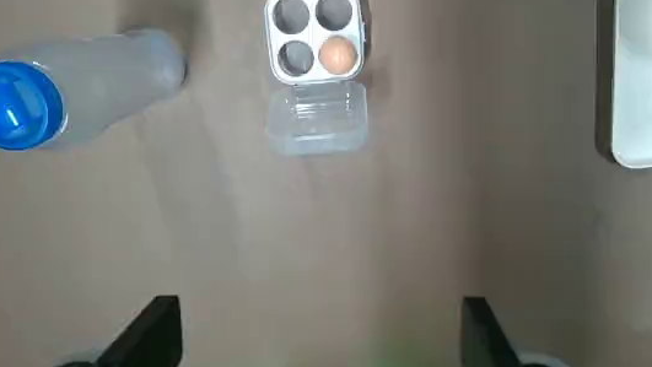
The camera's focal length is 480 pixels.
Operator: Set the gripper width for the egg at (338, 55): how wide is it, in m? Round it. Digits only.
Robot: 0.04
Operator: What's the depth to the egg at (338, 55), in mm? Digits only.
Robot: 513
